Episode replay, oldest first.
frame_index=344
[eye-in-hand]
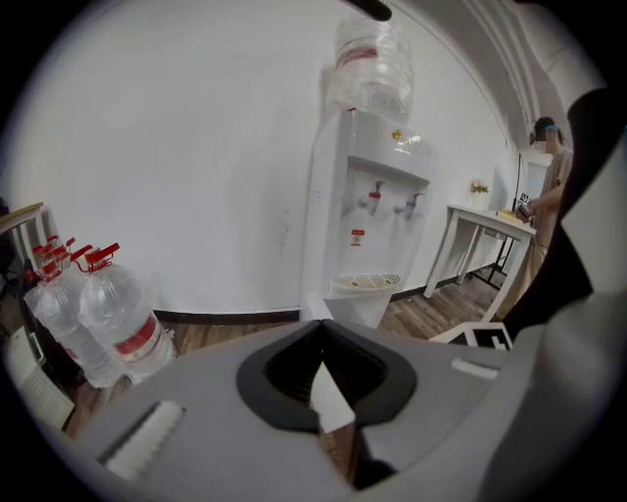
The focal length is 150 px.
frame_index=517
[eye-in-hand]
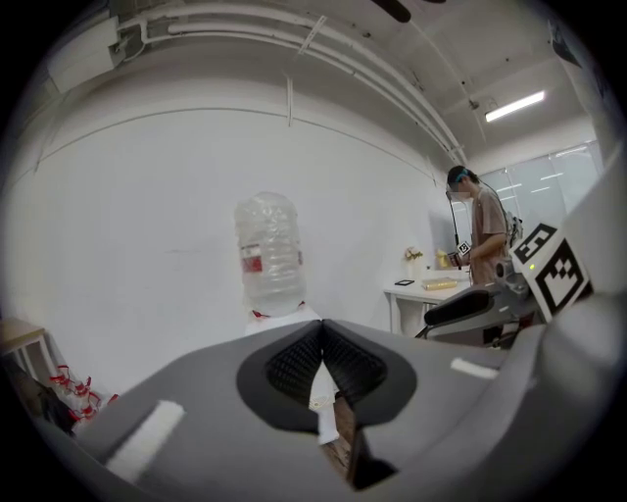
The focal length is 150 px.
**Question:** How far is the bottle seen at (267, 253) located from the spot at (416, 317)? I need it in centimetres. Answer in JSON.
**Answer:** {"answer_cm": 162}

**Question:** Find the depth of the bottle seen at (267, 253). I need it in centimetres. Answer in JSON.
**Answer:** {"answer_cm": 51}

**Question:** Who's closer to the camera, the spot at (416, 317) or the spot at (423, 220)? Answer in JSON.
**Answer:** {"answer": "spot at (416, 317)"}

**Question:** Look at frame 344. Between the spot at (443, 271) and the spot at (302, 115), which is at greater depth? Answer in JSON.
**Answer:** {"answer": "spot at (443, 271)"}

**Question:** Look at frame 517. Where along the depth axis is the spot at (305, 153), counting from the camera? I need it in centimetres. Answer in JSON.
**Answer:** {"answer_cm": 91}

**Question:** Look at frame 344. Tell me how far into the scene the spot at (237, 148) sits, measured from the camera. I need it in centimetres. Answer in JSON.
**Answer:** {"answer_cm": 41}

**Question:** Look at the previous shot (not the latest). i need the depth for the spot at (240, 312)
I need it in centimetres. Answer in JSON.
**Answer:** {"answer_cm": 66}

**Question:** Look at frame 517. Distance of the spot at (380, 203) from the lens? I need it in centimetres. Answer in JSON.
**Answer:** {"answer_cm": 117}

